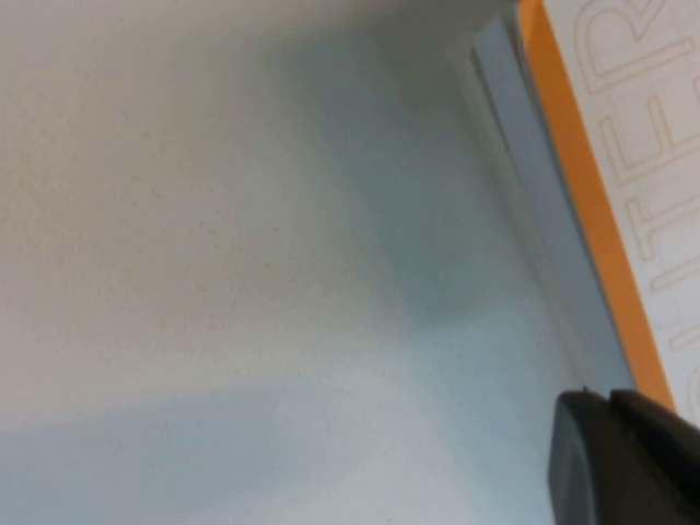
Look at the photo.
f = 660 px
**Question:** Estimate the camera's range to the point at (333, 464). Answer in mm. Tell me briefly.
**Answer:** The point at (333, 464) has a depth from the camera of 191 mm.

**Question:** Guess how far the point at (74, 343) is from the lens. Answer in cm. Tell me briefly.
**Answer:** The range from the camera to the point at (74, 343) is 17.9 cm.

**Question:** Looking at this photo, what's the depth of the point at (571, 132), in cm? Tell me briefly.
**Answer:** From where the picture was taken, the point at (571, 132) is about 14.6 cm away.

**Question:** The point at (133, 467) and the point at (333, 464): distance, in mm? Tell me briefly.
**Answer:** As the crow flies, the point at (133, 467) to the point at (333, 464) is 55 mm.

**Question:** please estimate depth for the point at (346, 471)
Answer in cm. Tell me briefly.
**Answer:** The depth of the point at (346, 471) is 19.1 cm.

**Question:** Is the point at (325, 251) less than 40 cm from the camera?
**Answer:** Yes

